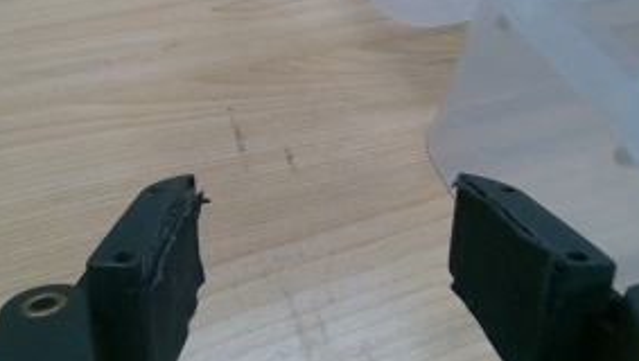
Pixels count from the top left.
the spot at [416, 323] camera distance	19.3 cm
the spot at [299, 287] distance from viewpoint	19.6 cm
nearer the camera, the spot at [443, 143] or the spot at [434, 19]	the spot at [443, 143]
the spot at [136, 30] depth estimate	27.2 cm
measured depth of the spot at [64, 14]	27.4 cm
